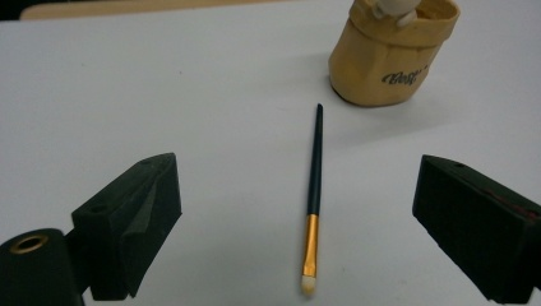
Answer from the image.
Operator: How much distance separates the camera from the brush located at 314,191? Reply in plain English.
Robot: The brush located at 314,191 appears at a camera distance of 7.1 inches.
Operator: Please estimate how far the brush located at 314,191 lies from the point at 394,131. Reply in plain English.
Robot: The brush located at 314,191 and the point at 394,131 sit about 3.9 inches from each other.
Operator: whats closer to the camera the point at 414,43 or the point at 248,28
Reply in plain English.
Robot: Comparing how far the point at 414,43 and the point at 248,28 are from the camera, the nearer is the point at 414,43.
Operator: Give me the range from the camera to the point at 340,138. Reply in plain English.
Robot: The point at 340,138 appears at a camera distance of 8.6 inches.
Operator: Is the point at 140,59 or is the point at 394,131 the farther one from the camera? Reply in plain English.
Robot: Depth comparison of the point at 140,59 and the point at 394,131: the farther is the point at 140,59.
